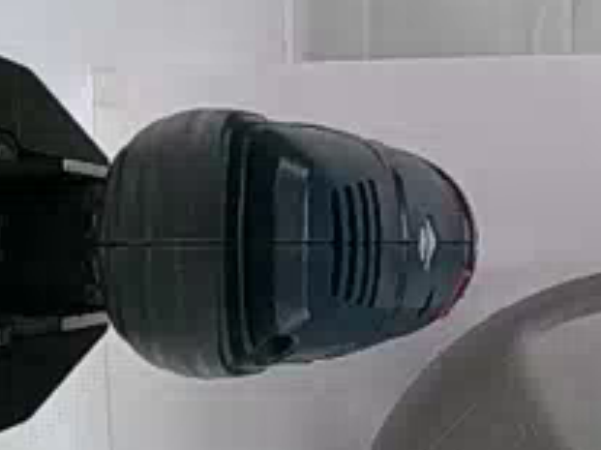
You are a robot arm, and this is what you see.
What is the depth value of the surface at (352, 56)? roughly 90.2 centimeters
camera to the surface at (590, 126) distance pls roughly 31.9 centimeters
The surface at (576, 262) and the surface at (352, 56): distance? roughly 63.8 centimeters
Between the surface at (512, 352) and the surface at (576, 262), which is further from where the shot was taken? the surface at (576, 262)
